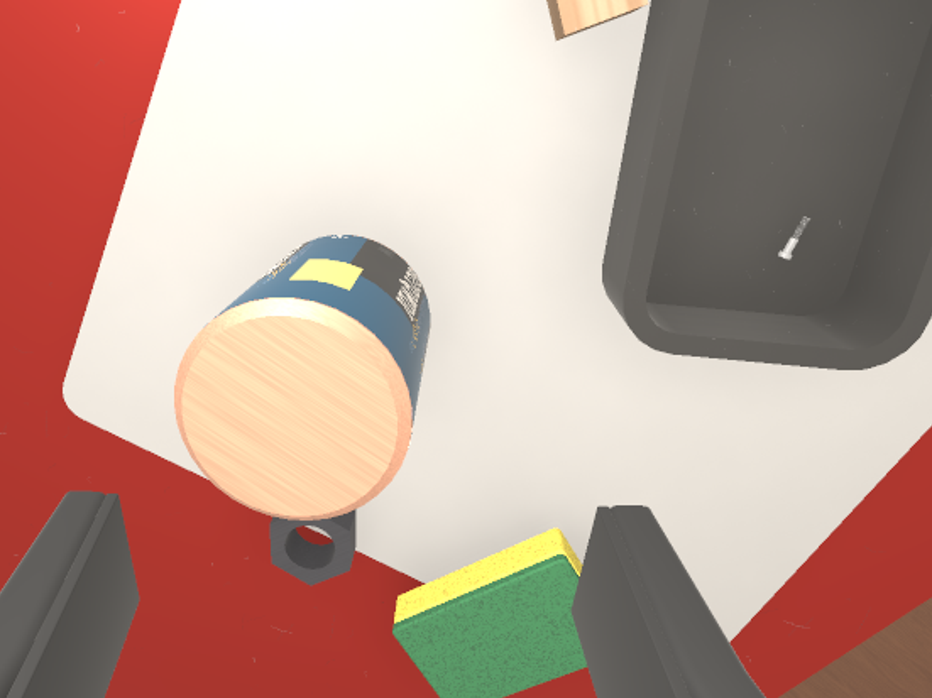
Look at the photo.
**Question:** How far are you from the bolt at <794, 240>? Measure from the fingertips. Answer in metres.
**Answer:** That's about 0.241 m.

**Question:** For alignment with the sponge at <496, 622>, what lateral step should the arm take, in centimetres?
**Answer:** 6.2 cm right or so.

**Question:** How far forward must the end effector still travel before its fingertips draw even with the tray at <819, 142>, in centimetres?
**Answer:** Still 18.6 cm.

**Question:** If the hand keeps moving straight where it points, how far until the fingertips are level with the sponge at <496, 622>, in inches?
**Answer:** 5.6 in more.

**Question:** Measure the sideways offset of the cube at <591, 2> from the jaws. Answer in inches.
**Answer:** My estimate is 2.9 in right.

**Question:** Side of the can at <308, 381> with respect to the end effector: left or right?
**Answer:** The can at <308, 381>? left.

